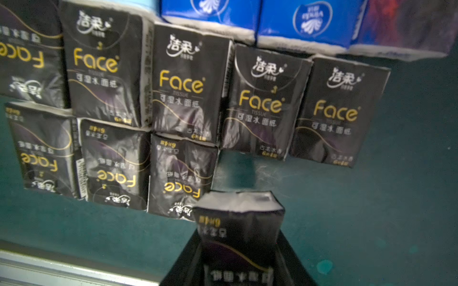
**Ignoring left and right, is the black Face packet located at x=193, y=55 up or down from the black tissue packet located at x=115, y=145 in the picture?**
Up

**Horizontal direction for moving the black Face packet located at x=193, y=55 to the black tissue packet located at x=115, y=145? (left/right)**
Left

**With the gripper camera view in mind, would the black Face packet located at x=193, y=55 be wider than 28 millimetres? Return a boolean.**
True

